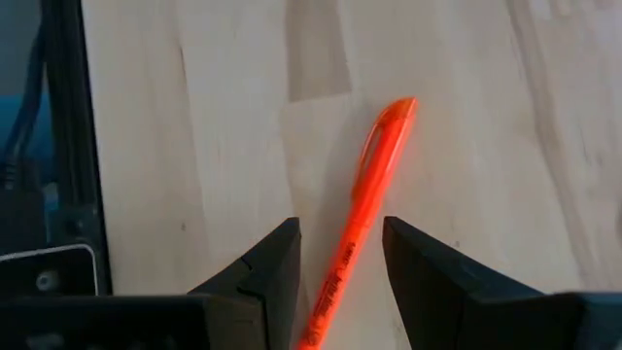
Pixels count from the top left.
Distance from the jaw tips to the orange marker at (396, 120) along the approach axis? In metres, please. 0.055 m.
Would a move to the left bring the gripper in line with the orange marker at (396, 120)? No.
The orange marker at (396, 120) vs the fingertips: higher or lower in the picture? Higher.
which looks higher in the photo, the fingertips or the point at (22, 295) The fingertips.
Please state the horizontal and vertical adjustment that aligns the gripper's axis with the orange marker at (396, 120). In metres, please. 0.027 m to the right, then 0.028 m up.
